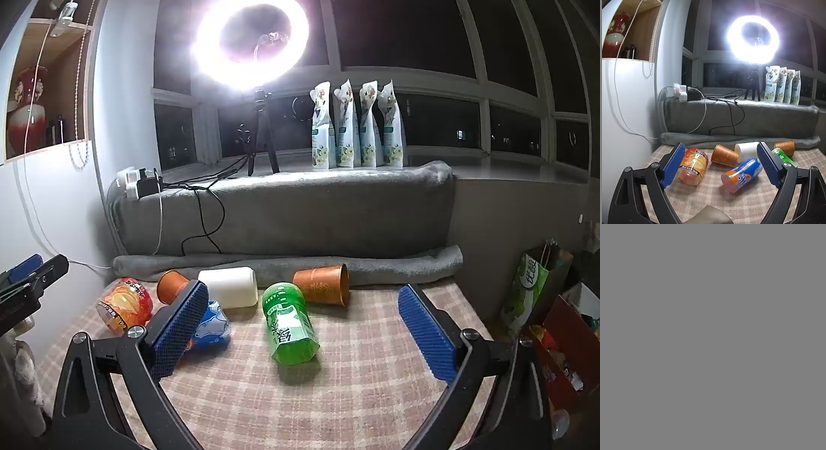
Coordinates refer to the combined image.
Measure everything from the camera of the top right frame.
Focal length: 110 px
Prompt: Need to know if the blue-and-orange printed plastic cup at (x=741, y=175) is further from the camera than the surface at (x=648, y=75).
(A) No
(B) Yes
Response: (A) No

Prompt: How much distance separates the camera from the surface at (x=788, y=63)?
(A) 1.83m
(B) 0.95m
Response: (B) 0.95m

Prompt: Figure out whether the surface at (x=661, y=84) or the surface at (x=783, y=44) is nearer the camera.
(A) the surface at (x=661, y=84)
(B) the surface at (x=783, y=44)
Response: (A) the surface at (x=661, y=84)

